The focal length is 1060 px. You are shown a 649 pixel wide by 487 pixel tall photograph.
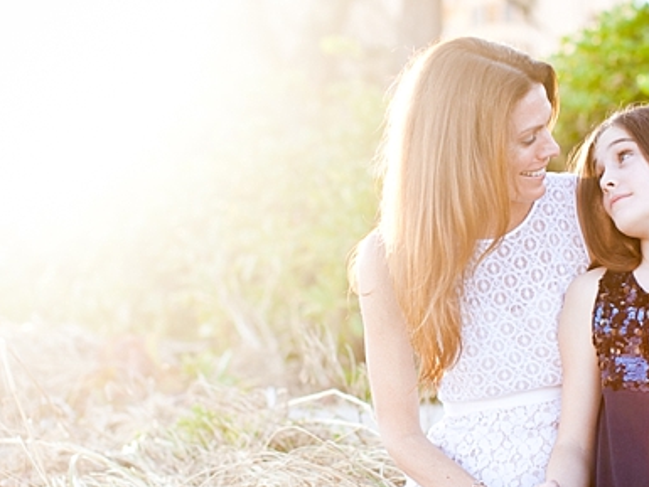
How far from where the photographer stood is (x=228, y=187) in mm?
4735

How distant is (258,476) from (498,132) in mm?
1094

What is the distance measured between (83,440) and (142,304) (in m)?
1.72

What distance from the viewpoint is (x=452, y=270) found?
205 centimetres

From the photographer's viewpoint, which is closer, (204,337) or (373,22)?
(204,337)

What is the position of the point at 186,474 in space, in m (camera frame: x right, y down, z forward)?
(-0.36, 0.60, 2.82)

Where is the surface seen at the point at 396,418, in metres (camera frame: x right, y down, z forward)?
(0.14, 0.34, 2.05)

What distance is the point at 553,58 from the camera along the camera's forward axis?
4416 millimetres

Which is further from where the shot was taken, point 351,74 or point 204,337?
point 351,74

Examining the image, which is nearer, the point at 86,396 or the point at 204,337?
the point at 86,396

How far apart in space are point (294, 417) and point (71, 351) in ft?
5.08

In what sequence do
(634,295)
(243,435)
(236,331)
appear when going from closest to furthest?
(634,295)
(243,435)
(236,331)

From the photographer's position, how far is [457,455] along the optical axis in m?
2.07

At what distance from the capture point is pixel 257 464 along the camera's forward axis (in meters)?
2.69

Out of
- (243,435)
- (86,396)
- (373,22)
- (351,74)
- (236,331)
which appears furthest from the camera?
(373,22)

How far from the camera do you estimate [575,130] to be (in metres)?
4.19

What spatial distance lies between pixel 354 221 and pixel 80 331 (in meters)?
1.29

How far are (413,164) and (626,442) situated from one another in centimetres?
67

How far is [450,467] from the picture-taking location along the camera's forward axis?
6.51ft

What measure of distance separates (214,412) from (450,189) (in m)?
1.45

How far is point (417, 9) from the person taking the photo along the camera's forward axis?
891 centimetres

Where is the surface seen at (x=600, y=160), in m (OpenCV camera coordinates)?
(0.53, -0.16, 1.99)

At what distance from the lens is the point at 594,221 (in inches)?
80.2
